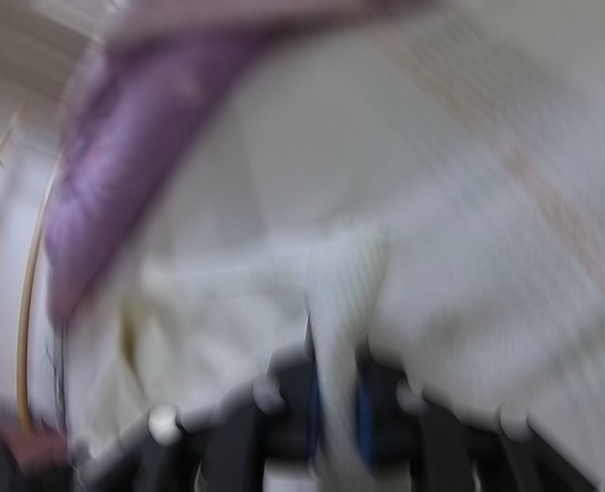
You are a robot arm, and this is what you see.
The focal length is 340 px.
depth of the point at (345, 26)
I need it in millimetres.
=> 250 mm.
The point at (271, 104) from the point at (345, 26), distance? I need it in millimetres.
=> 98 mm.
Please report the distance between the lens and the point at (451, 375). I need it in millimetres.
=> 126 mm.
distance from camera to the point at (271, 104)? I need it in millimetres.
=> 286 mm.
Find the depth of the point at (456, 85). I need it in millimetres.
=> 163 mm.
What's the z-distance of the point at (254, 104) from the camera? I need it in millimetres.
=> 309 mm.
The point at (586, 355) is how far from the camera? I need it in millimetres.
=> 89 mm.
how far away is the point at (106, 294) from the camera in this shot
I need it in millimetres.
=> 477 mm.
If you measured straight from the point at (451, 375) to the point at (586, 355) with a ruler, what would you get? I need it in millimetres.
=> 59 mm.
